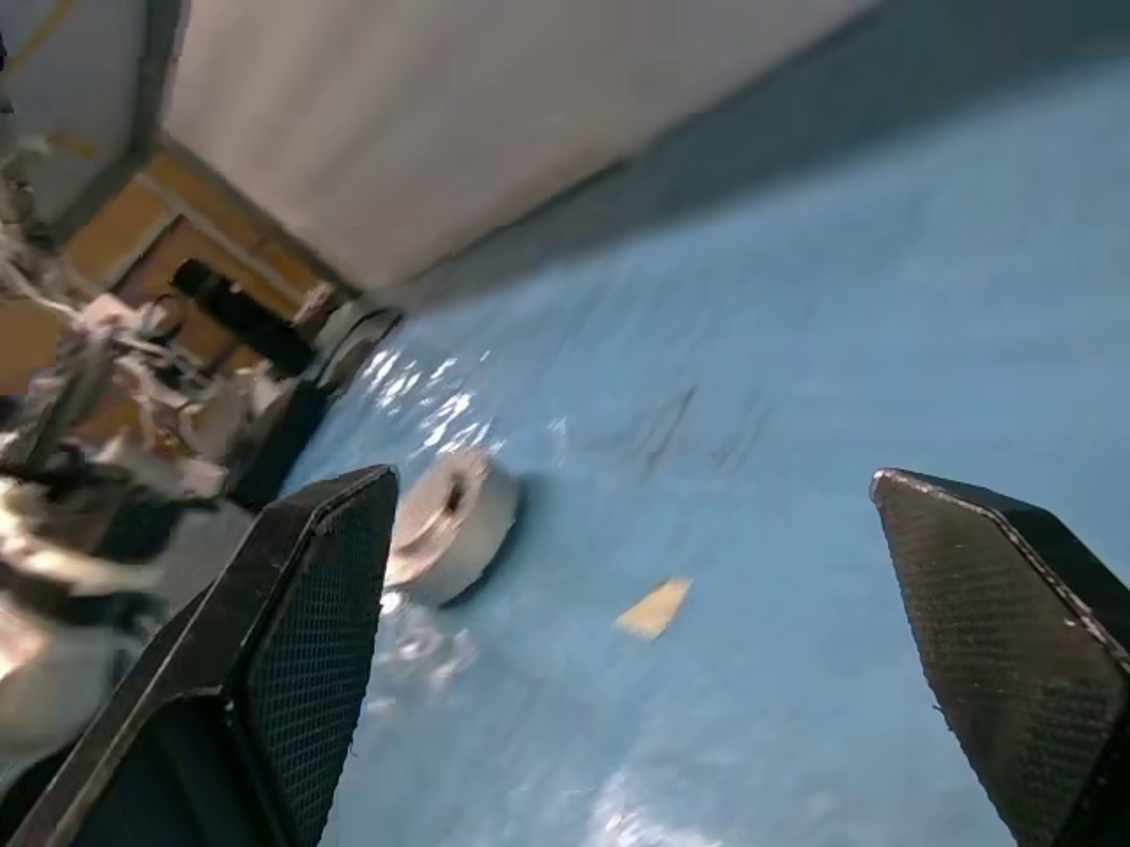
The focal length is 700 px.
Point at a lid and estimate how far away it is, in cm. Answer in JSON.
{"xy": [449, 523], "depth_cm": 39.5}
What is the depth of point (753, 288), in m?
0.392
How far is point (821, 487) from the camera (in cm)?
26.4
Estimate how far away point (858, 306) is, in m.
0.319
